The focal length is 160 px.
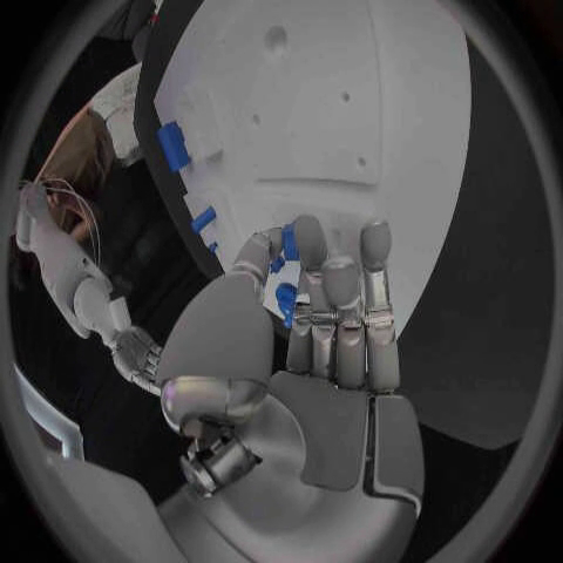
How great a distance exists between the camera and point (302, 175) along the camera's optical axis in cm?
10.9

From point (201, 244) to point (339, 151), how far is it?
454 millimetres

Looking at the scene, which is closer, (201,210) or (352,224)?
(352,224)

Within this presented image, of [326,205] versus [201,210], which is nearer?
[326,205]

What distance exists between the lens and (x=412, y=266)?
100 mm

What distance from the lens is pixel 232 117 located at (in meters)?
0.113

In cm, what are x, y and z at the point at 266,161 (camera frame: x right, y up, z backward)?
(-1.5, 8.1, -11.9)

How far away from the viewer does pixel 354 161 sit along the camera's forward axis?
8.1 centimetres

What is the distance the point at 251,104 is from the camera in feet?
0.309

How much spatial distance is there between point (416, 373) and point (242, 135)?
0.306 meters

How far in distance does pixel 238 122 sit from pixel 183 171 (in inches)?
7.77

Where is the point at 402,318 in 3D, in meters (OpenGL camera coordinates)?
(0.115, -0.028, -0.130)

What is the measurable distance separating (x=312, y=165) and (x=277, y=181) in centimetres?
4.5

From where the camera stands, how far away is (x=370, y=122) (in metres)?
0.063

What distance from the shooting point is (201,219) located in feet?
0.650

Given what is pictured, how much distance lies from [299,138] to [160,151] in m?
0.396

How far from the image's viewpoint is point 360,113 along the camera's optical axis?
63mm

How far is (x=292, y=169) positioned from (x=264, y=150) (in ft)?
0.095

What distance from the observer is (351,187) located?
99 mm

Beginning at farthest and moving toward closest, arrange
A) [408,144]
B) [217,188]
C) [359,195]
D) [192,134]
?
[217,188]
[192,134]
[359,195]
[408,144]

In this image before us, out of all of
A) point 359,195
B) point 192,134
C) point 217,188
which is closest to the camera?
point 359,195

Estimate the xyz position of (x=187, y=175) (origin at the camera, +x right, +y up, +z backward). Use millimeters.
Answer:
(-175, 154, -232)

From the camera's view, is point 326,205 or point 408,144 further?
point 326,205
